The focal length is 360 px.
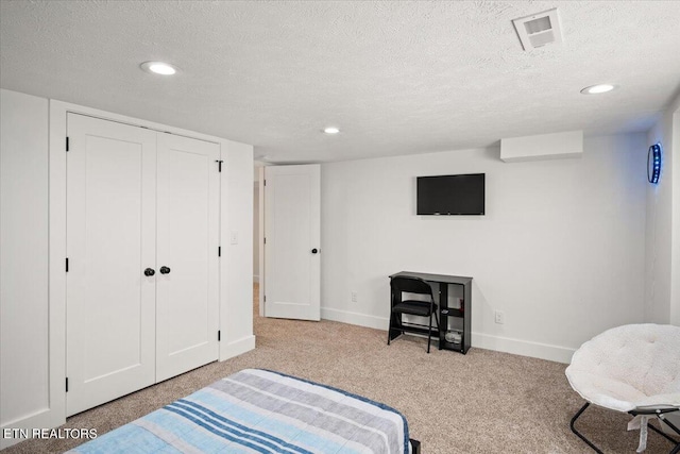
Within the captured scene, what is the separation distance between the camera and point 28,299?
2.42 metres

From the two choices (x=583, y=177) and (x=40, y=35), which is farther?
(x=583, y=177)

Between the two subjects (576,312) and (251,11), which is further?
(576,312)

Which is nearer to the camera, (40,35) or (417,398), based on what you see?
(40,35)

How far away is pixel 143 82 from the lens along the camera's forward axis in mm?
2172

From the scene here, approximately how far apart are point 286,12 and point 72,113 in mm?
2083

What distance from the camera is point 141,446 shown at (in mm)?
1413

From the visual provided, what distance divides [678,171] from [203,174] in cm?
373

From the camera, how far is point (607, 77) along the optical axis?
81.5 inches

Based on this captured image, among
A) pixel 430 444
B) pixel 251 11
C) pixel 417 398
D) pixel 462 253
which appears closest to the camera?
pixel 251 11

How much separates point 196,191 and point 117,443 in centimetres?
240

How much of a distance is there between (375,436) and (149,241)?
2.49 m

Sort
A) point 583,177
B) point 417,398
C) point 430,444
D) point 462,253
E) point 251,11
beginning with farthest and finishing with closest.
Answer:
point 462,253, point 583,177, point 417,398, point 430,444, point 251,11

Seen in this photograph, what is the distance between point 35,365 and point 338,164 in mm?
3861

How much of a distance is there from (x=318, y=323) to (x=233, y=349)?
1.46m

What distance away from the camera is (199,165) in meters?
3.47

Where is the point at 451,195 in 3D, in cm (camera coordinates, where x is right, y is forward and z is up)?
(130, 428, 37)

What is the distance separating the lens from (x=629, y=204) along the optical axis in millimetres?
3447

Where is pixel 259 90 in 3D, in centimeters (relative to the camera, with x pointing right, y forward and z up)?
(-51, 230, 86)

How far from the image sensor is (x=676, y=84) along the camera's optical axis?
2172mm

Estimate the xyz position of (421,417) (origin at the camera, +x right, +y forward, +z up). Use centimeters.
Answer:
(59, 264, -138)

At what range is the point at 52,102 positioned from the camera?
2.50 m

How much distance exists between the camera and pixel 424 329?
4.36 m
